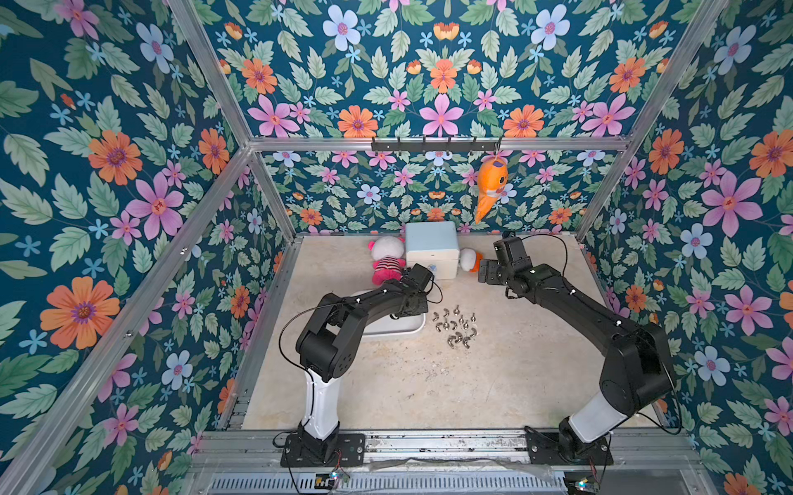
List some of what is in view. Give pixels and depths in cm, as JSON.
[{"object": "orange hanging fish plush", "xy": [493, 170], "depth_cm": 93.5}, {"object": "black hook rail", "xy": [474, 147], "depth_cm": 93.4}]
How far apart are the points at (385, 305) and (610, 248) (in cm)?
88.7
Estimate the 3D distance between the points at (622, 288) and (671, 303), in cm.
19.5
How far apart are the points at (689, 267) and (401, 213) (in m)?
0.89
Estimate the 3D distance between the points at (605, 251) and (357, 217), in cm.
94.7
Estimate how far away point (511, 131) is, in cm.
93.6
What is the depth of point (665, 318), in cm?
85.2
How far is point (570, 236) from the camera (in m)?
1.23
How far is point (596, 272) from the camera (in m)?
1.16
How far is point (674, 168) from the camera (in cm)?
81.0
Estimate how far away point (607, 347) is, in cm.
46.3
